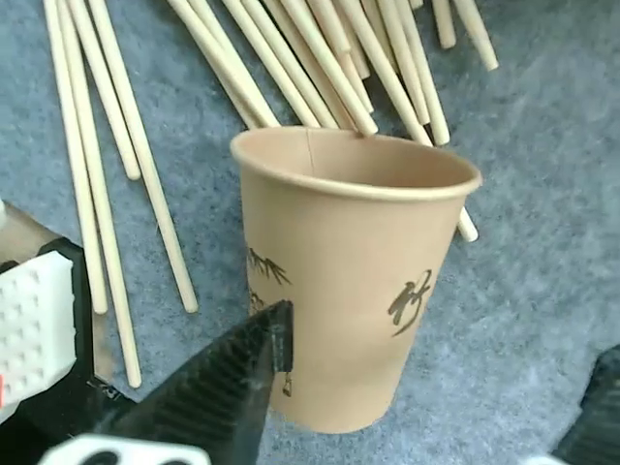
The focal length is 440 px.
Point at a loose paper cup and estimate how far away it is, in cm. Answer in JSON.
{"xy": [349, 292], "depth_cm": 12.2}
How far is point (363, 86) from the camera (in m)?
0.17
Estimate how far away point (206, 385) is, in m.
0.09
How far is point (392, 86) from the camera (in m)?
0.16
